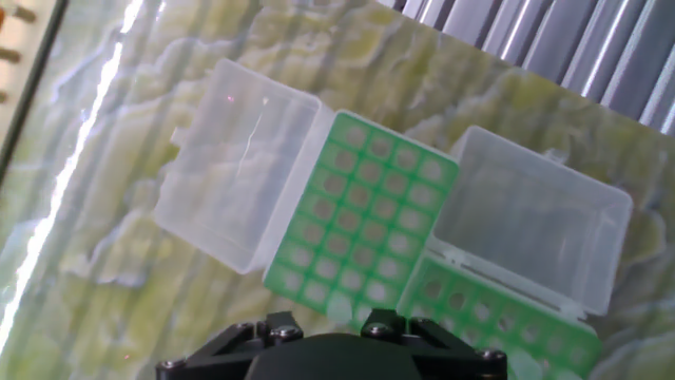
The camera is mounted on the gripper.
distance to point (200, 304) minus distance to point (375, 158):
14.5 cm.
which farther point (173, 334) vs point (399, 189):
Point (173, 334).
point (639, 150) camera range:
42.8 cm.
